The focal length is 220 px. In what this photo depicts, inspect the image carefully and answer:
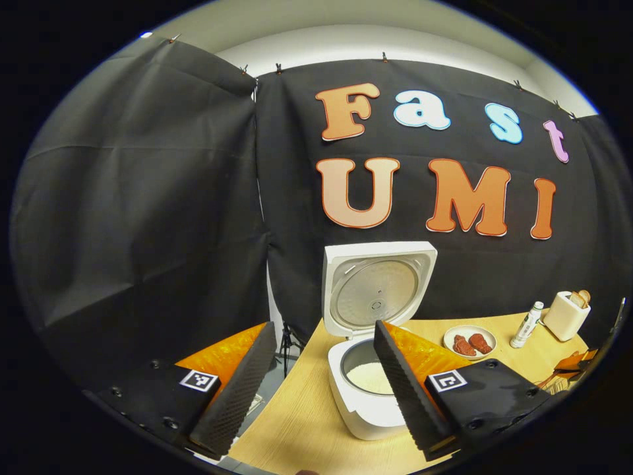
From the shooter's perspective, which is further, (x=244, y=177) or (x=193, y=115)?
(x=244, y=177)

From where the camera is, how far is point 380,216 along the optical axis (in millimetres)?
779

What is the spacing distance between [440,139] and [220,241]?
0.95 m

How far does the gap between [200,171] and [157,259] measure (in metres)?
0.36

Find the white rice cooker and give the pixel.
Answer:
(363,416)

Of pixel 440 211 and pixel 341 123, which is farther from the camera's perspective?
pixel 341 123

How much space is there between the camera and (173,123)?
1.547 feet

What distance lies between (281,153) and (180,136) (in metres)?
0.46

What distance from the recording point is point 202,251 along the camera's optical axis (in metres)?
0.65

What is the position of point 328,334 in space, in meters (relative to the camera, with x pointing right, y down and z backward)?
(0.039, 0.382, -0.659)

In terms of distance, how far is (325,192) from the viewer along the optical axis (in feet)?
2.78

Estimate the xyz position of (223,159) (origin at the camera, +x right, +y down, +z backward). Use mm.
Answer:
(-362, -341, -712)

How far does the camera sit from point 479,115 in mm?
525

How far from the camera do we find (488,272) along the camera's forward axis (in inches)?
25.27

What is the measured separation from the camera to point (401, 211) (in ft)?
2.44

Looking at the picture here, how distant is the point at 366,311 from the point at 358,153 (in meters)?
0.65

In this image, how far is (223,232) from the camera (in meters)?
0.74

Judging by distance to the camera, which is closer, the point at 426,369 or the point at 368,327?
the point at 426,369
